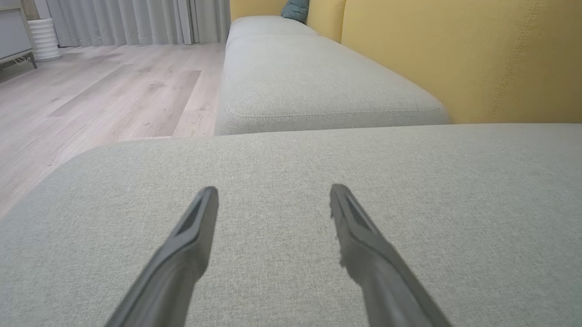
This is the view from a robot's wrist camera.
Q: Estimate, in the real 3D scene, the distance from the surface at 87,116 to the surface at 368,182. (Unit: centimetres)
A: 162.6cm
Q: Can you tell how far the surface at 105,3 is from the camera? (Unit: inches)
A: 121.0in
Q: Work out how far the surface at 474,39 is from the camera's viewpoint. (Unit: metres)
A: 0.679m
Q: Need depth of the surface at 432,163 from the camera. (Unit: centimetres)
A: 36.8cm
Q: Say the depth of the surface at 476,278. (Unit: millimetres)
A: 226mm
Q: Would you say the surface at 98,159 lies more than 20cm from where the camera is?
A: yes
